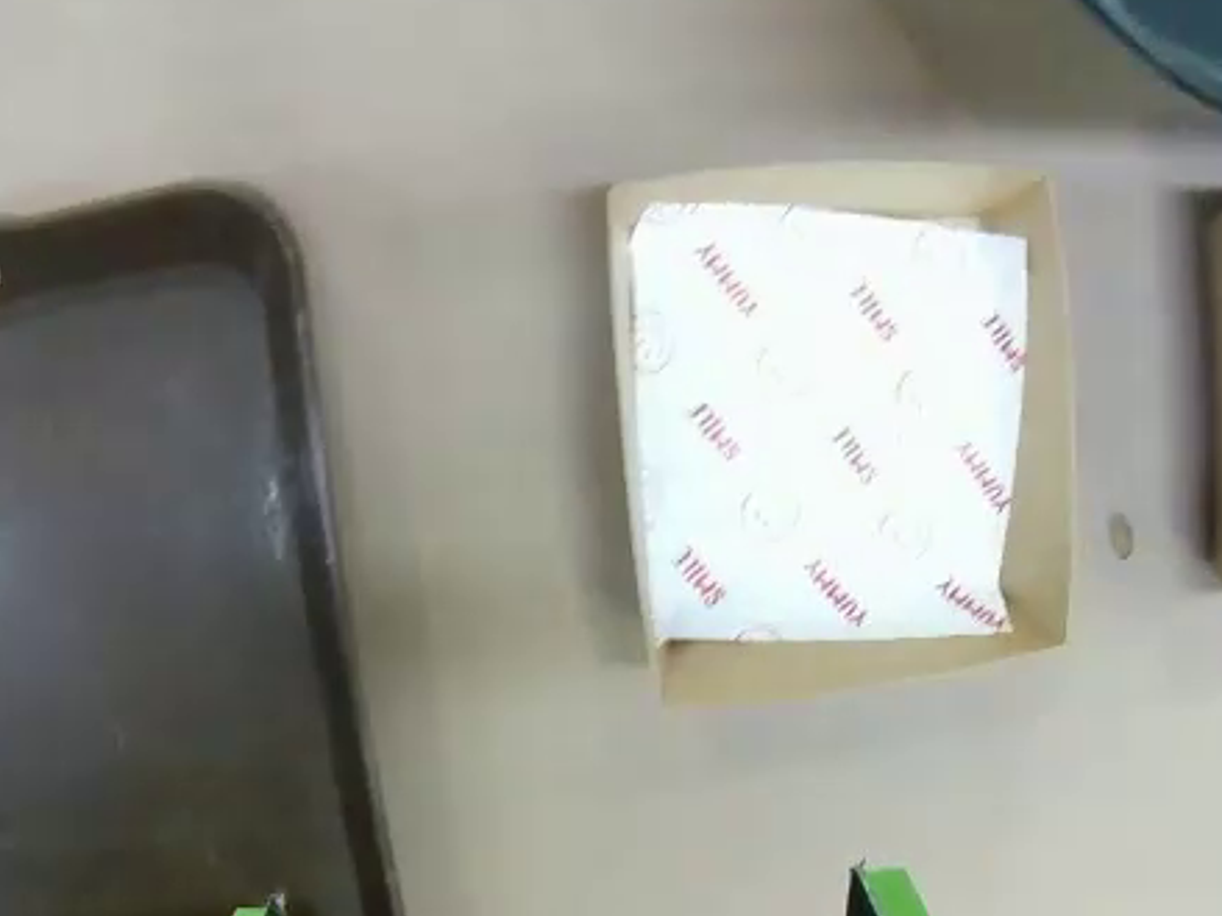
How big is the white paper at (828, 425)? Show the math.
True span ≈ 13.2 cm
Endpoints: (828, 212), (828, 638)
Span in the image = 638 - 212 = 426 px
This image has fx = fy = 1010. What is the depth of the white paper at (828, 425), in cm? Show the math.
Distance from the camera = focal length · true span / span in the image = 1010 · 13.2 / 426 = 31.3 cm
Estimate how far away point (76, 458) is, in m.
0.282
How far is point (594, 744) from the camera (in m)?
0.315
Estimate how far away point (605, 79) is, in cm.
27.1
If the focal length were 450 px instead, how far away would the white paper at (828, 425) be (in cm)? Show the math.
Distance from the camera = focal length · true span / span in the image = 450 · 13.2 / 426 = 13.9 cm
